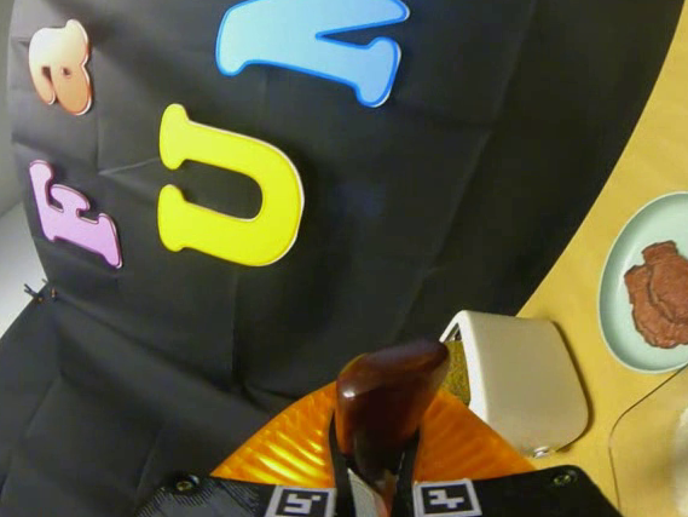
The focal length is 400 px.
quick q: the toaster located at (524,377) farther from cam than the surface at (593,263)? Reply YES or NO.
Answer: NO
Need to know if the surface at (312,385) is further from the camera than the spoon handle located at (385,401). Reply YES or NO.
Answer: YES
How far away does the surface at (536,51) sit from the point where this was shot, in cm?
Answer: 40.6
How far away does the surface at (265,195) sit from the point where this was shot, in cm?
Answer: 62.3
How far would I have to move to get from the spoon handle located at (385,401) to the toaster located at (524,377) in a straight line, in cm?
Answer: 38.5
